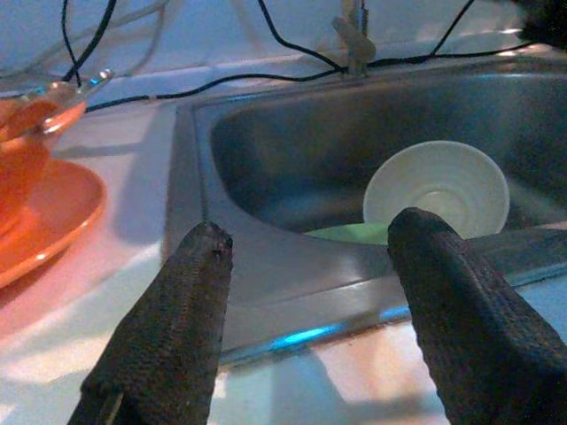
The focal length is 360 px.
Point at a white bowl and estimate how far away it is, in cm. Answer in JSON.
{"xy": [436, 188], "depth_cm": 47.0}
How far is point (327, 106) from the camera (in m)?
0.503
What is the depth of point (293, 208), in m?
0.528
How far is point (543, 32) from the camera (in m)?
0.605
